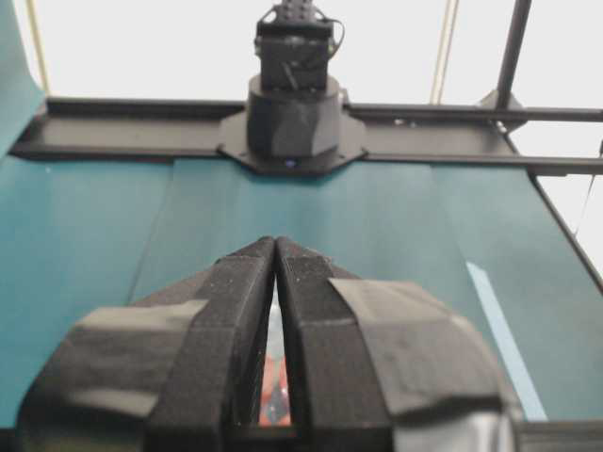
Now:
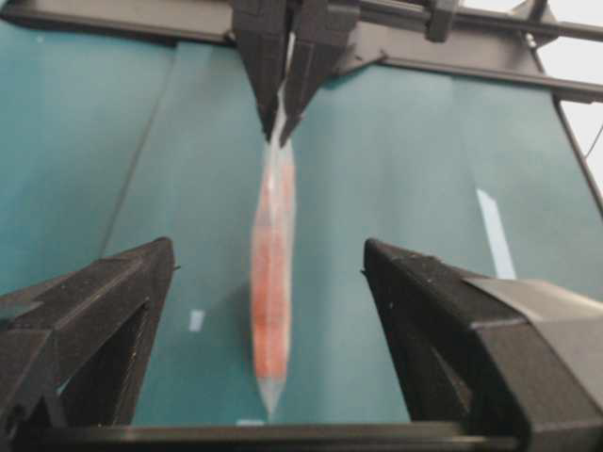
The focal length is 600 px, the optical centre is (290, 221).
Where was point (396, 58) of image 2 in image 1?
[376, 154]
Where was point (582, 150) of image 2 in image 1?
[564, 218]
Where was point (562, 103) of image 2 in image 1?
[539, 178]
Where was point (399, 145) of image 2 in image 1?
[387, 229]
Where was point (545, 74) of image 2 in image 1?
[518, 154]
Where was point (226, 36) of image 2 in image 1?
[218, 149]
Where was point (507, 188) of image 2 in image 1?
[495, 258]
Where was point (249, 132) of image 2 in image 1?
[245, 231]
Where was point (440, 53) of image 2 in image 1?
[417, 146]
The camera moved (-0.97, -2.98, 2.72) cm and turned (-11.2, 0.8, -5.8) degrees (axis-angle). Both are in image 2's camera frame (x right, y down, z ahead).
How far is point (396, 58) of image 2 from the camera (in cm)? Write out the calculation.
In image 1: (376, 154)
Lens distortion: small
With the camera's turn undone = (376, 154) rotated by (11.2, -0.8, 5.8) degrees = (383, 41)
Shift in y = 41 - 58 = -17 px
Pixels from centre = 41 - 221 = -180 px
Depth = (focal length * move down - pixels from centre * move ahead) / shift = (600 * (-2.98) - (-180) * 2.72) / (-17) = (-1788 - (-489.6)) / (-17) = -1298.4 / (-17) = 76.4 cm
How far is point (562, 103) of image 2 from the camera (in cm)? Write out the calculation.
In image 1: (539, 178)
Lens distortion: small
With the camera's turn undone = (539, 178) rotated by (11.2, -0.8, 5.8) degrees = (546, 84)
Shift in y = 84 - 103 = -19 px
Pixels from centre = 84 - 221 = -137 px
Depth = (focal length * move down - pixels from centre * move ahead) / shift = (600 * (-2.98) - (-137) * 2.72) / (-19) = (-1788 - (-372.64)) / (-19) = -1415.36 / (-19) = 74.5 cm
